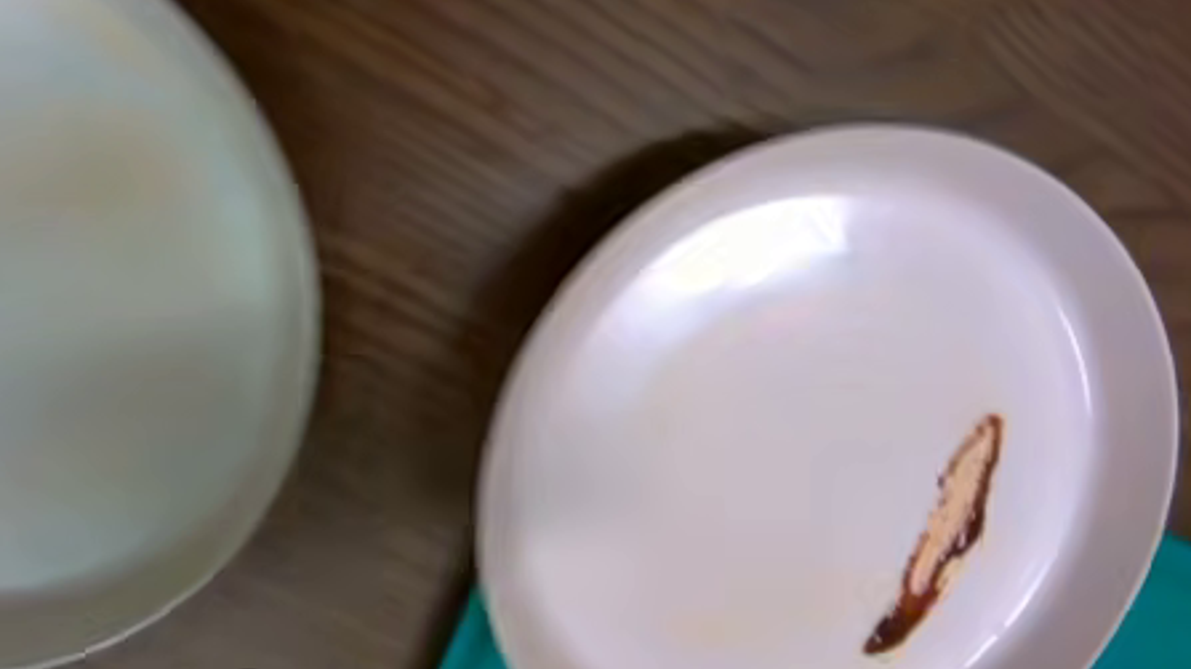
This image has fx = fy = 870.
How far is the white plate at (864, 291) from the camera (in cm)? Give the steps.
Real size ≈ 19.3 cm
Edges: (485, 593), (1165, 342)
Apparent size = √((1165 - 485)² + (593 - 342)²) = 725 px
Depth = focal length × real size / apparent size = 870 × 19.3 / 725 = 23.2 cm
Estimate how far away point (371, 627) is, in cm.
25.7
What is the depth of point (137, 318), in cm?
22.7
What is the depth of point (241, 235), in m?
0.225
